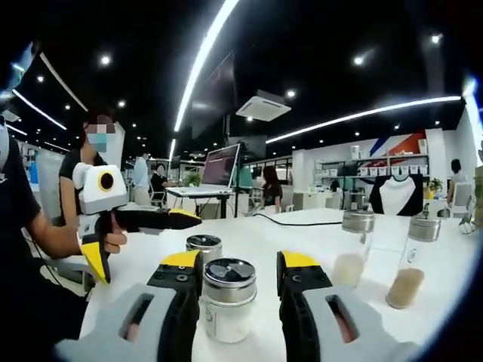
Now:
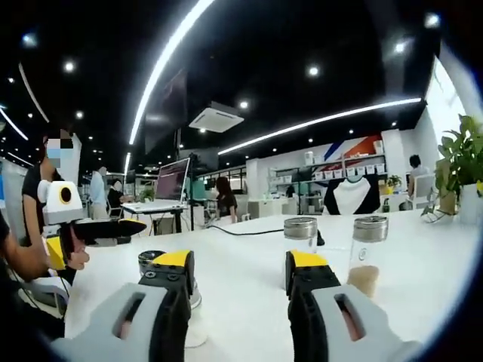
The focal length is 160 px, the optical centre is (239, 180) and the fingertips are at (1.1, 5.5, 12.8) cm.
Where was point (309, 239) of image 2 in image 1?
[363, 234]
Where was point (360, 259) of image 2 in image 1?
[408, 261]
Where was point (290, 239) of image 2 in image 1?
[348, 231]
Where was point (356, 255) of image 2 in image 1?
[406, 256]
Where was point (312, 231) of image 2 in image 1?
[370, 225]
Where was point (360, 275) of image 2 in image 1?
[407, 278]
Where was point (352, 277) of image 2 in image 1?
[400, 279]
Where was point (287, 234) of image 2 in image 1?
[345, 225]
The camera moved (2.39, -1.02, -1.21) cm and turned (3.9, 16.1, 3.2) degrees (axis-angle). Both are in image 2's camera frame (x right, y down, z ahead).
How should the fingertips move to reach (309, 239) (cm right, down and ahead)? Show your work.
Match in image 1: (363, 234)
Lens distortion: too large to triangulate
Depth by eye ≈ 20.4 cm
Right of the camera ≈ 10.1 cm
Down from the camera ≈ 8.5 cm
From the fingertips = (right, down, depth) − fingertips = (10.1, 8.5, 20.4) − (1.1, 5.5, 12.8) = (9.0, 3.0, 7.6) cm
Between the fingers? no
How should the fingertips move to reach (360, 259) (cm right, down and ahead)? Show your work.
Match in image 1: (408, 261)
Lens distortion: too large to triangulate
Depth by eye ≈ 14.3 cm
Right of the camera ≈ 15.6 cm
Down from the camera ≈ 10.2 cm
From the fingertips = (right, down, depth) − fingertips = (15.6, 10.2, 14.3) − (1.1, 5.5, 12.8) = (14.5, 4.7, 1.5) cm
Between the fingers? no
